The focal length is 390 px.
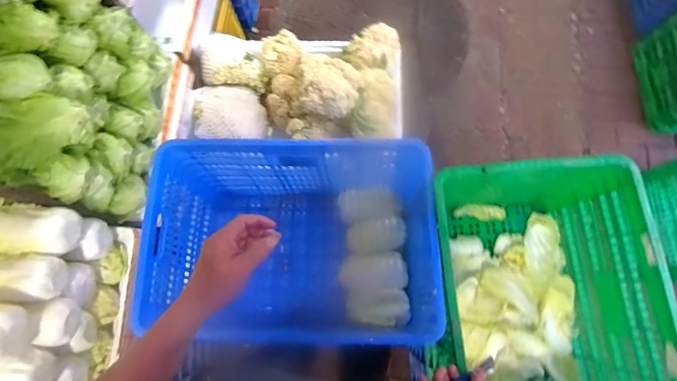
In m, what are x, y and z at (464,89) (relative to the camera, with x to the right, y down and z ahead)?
(0.517, -0.411, 1.593)

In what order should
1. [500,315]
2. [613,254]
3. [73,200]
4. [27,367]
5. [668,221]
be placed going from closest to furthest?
[27,367]
[73,200]
[613,254]
[500,315]
[668,221]

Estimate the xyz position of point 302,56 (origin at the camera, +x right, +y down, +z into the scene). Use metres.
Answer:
(-0.110, -0.413, 1.194)

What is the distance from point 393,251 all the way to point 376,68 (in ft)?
1.777

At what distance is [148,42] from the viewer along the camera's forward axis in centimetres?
90.9

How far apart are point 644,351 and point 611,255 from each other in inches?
7.50

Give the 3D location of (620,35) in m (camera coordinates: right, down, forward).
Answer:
(1.120, -0.616, 1.543)

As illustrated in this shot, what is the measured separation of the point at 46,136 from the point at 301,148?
466 mm

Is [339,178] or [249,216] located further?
[339,178]

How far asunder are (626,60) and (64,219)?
75.78 inches

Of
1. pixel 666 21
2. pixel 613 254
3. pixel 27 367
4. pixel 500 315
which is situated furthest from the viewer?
pixel 666 21

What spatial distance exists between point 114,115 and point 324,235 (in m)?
0.598

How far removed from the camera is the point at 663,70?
1.427 meters

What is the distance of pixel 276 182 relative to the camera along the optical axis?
42.17 inches

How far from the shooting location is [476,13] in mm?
1701

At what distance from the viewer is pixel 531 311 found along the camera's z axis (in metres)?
0.973

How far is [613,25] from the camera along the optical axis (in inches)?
60.46

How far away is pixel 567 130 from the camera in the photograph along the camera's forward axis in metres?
1.550

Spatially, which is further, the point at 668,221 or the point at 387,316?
the point at 668,221

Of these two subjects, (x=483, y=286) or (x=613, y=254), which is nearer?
(x=613, y=254)

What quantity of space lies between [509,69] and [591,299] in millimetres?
1063

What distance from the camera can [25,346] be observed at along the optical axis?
657 mm

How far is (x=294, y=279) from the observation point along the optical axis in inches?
43.07
